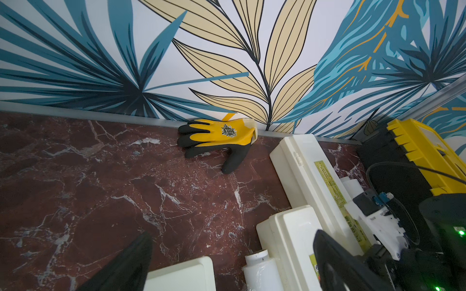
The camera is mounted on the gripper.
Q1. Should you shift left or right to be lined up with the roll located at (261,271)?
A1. right

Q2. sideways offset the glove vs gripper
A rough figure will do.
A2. 52 millimeters left

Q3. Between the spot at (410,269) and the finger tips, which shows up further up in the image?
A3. the finger tips

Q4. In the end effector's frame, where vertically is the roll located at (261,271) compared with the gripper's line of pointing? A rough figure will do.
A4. 179 millimeters down

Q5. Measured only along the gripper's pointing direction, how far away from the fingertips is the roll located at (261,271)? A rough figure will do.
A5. 75 millimeters

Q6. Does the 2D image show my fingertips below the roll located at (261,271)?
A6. no

